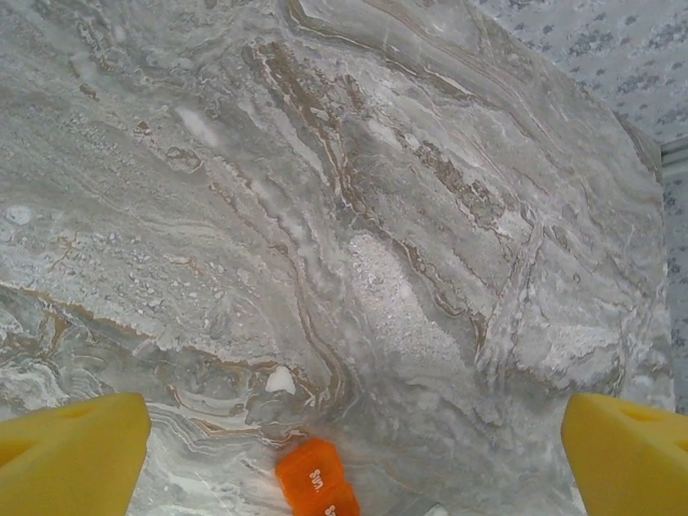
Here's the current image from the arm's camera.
* **depth order the surface at <472, 56> vs the surface at <624, 154> - farther:** The surface at <624, 154>
* **depth to the surface at <522, 362>:** 0.419 m
* **nearer of the surface at <228, 368> and the surface at <497, 358>:** The surface at <228, 368>
* **distance between the surface at <497, 358> and the surface at <472, 56>:** 0.313 m
